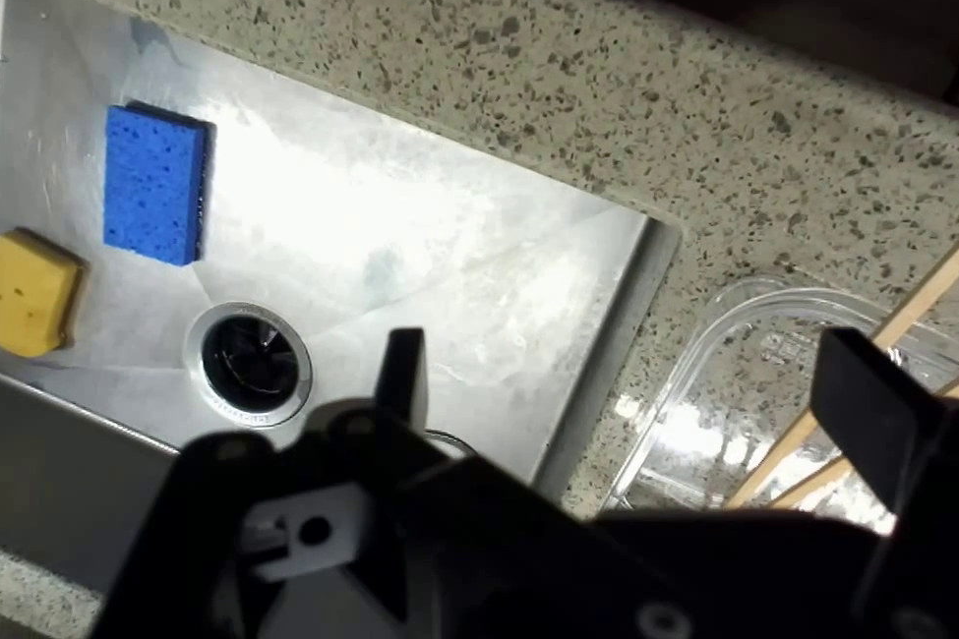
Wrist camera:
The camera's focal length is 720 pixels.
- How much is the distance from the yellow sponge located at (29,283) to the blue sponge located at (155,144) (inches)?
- 7.2 in
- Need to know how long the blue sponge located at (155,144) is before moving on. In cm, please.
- 11.4 cm
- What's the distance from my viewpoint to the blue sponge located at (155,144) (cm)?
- 55.1 cm
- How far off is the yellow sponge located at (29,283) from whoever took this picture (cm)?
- 61.2 cm
